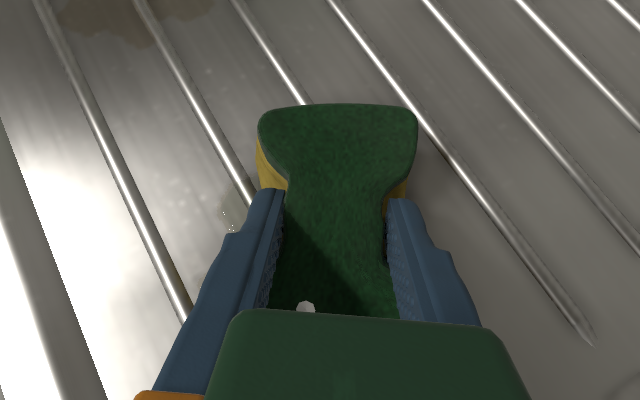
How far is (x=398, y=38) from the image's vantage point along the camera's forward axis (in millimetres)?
226

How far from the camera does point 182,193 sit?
7.58 inches

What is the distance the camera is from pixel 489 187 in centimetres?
19.7

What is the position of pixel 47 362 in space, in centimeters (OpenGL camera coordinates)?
(-10.1, -6.0, -16.0)

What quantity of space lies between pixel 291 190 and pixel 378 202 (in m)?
0.032

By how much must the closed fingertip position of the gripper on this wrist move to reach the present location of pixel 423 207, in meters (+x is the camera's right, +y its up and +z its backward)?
(0.040, 0.002, -0.024)

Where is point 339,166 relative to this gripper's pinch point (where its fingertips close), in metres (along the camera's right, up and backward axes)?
(0.001, 0.017, 0.007)

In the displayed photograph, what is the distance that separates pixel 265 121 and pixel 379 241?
0.201 feet

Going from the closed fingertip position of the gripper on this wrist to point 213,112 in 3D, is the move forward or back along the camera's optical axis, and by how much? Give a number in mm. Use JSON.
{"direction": "forward", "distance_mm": 39}

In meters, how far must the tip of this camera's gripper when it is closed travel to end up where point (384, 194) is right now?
0.021

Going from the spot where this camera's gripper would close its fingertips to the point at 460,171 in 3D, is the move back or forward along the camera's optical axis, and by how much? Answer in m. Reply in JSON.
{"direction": "forward", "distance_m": 0.029}

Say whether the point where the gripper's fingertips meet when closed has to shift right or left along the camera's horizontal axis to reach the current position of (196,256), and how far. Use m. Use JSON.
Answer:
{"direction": "left", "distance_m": 0.058}

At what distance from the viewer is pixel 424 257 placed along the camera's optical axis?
0.124 metres

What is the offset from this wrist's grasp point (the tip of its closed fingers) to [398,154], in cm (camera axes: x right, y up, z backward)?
(2.4, 2.2, 0.4)

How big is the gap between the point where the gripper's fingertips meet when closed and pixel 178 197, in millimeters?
72

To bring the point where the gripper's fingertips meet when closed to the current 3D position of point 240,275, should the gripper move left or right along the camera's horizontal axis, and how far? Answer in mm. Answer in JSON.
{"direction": "left", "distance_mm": 26}

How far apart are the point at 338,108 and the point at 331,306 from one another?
2.99 inches

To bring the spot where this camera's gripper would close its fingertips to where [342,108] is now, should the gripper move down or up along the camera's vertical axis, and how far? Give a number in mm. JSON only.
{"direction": "up", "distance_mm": 41}

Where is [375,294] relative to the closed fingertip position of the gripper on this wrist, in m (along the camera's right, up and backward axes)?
(0.013, -0.026, 0.023)

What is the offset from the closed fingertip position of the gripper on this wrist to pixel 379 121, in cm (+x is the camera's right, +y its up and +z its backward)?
(1.7, 3.5, 0.0)
